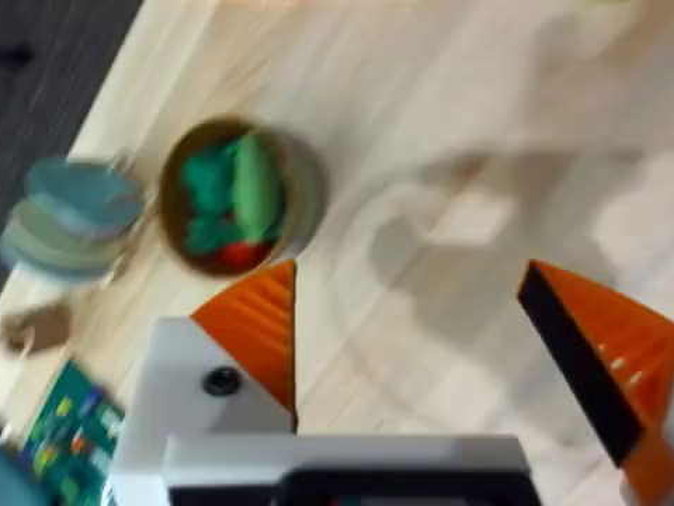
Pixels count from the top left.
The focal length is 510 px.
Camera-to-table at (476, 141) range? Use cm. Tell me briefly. About 45.8 cm.
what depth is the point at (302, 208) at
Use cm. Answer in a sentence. It's about 44.8 cm away.
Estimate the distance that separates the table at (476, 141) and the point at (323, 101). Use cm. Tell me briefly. roughly 14.8 cm
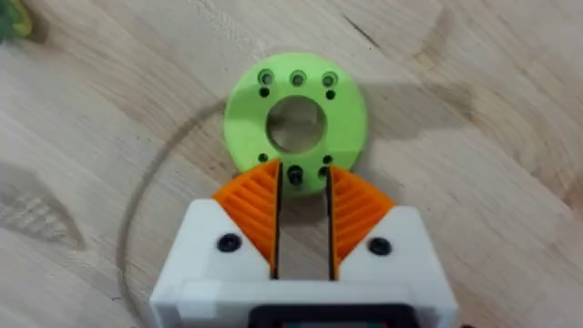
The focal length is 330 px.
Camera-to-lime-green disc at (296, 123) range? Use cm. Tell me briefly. About 21.7 cm.
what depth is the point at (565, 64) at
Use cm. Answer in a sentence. It's about 22.1 cm away.
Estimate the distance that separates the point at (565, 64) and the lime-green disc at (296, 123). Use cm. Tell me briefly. roughly 18.3 cm
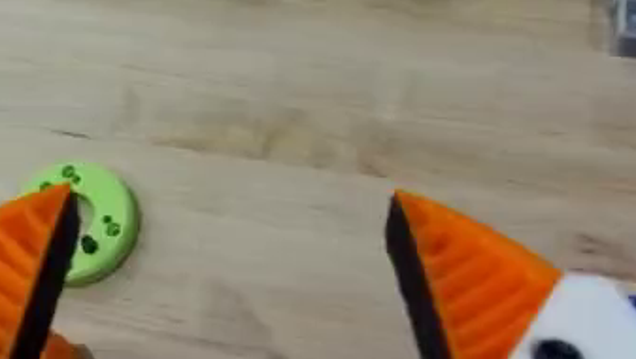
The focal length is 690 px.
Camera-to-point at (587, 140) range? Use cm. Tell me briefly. About 49.3 cm.
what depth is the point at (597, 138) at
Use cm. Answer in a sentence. It's about 49.3 cm away.
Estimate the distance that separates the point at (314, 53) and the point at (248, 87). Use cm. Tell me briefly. roughly 5.7 cm
